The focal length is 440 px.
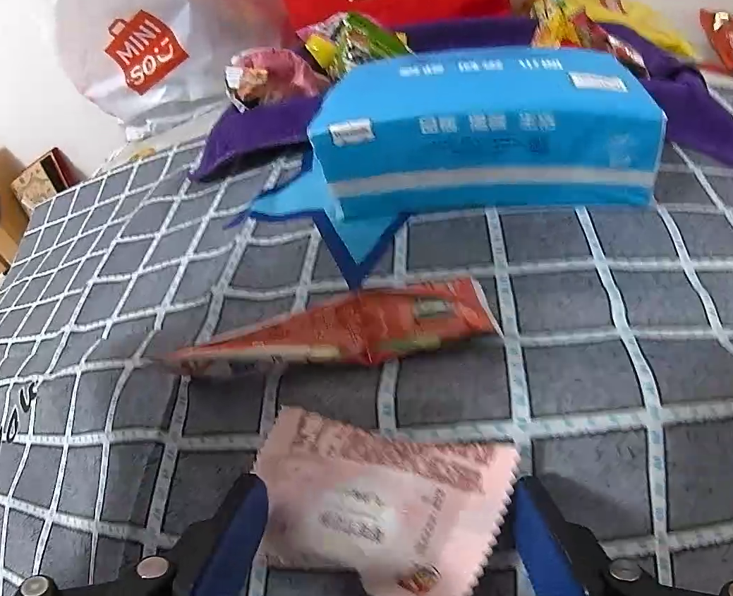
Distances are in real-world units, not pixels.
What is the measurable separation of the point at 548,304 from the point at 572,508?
3.05 inches

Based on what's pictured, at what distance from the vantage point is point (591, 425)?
0.368 feet

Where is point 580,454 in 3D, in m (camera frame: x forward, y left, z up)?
(0.108, -0.061, -0.043)

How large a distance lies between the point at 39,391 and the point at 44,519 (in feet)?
0.26

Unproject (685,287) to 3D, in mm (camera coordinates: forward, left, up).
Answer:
(143, -128, 10)

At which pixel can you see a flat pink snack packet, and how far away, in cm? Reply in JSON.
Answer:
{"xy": [388, 518], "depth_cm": 10.0}

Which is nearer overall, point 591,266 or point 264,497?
point 264,497

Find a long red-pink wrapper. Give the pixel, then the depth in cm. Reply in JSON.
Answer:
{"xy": [338, 331], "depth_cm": 14.4}

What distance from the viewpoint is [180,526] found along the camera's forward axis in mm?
127

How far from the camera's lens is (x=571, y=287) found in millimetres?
157

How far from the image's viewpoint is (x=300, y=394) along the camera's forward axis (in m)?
0.15

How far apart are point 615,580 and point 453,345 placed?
0.322ft

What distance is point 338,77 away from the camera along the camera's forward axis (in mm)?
292

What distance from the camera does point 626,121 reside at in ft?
0.48

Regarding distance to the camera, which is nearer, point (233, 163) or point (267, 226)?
point (267, 226)

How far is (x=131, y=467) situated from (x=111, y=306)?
4.87 inches

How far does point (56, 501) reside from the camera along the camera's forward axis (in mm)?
150

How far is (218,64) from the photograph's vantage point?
0.41m

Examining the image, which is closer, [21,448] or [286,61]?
[21,448]
